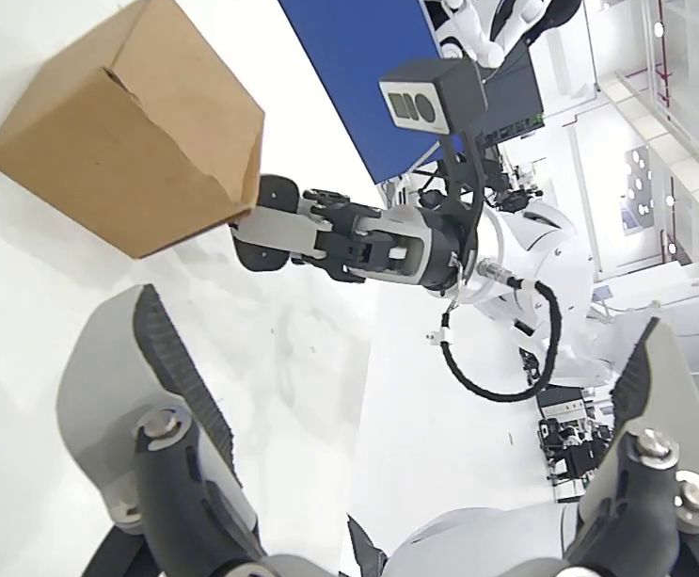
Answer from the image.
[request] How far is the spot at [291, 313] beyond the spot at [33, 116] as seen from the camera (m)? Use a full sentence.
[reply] The difference in camera distance, the spot at [291, 313] minus the spot at [33, 116], is 0.192 m.
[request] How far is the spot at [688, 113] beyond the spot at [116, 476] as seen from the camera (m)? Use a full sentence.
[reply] The difference in camera distance, the spot at [688, 113] minus the spot at [116, 476], is 5.678 m.
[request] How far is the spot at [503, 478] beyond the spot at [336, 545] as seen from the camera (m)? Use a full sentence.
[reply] The difference in camera distance, the spot at [503, 478] minus the spot at [336, 545], is 3.610 m.
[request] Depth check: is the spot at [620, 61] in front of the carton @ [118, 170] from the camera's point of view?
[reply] no
